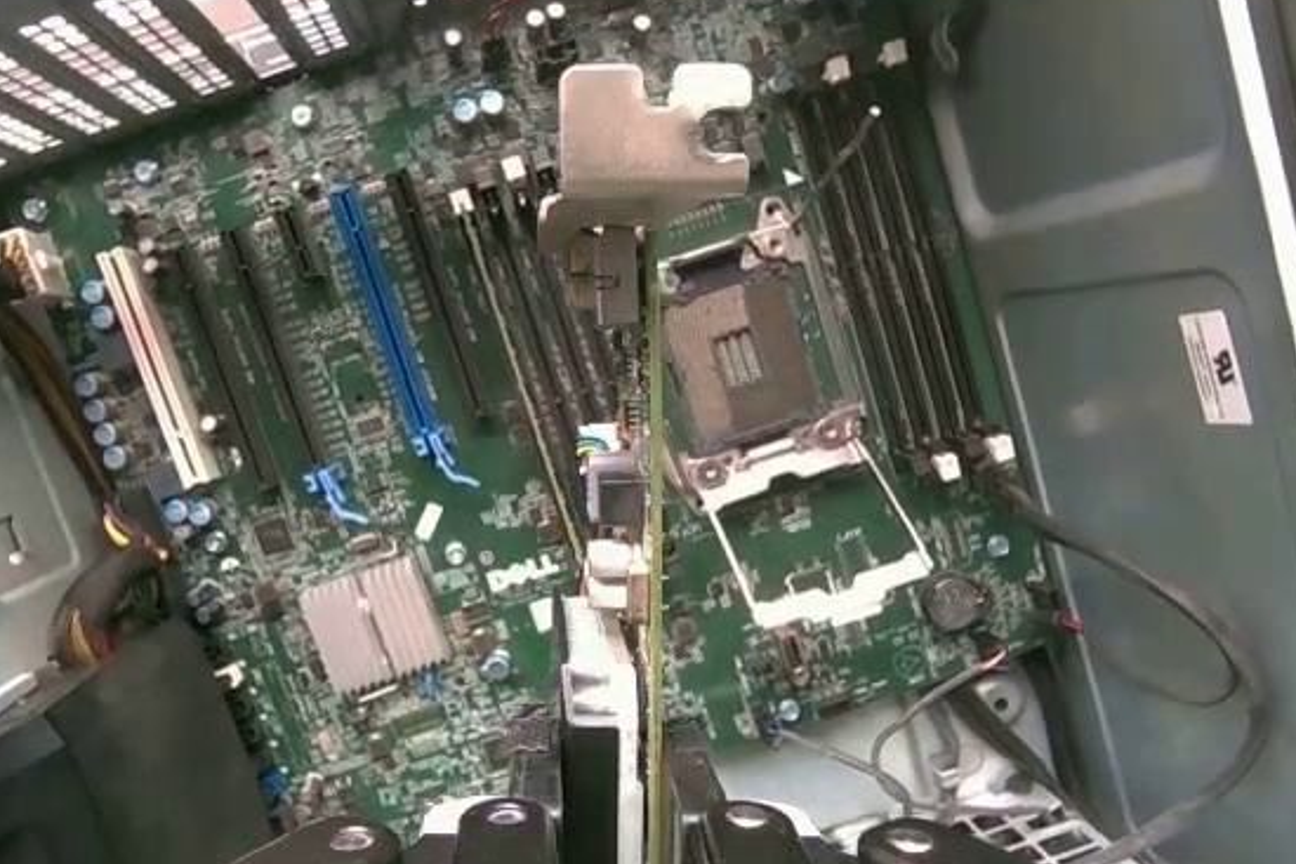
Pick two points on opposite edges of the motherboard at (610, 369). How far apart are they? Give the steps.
True size ≈ 31.3 cm
Edges: (142, 493), (967, 276)
Size in pixels = √((967 − 142)² + (493 − 276)²) = 853 px
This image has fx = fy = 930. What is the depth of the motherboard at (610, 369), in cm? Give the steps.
Distance = focal length × true size / size in pixels = 930 × 31.3 / 853 = 34.1 cm
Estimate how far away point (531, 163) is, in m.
0.317
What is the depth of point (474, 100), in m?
0.327
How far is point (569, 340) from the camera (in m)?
0.336
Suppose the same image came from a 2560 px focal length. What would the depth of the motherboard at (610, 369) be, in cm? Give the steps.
Distance = focal length × true size / size in pixels = 2560 × 31.3 / 853 = 93.9 cm
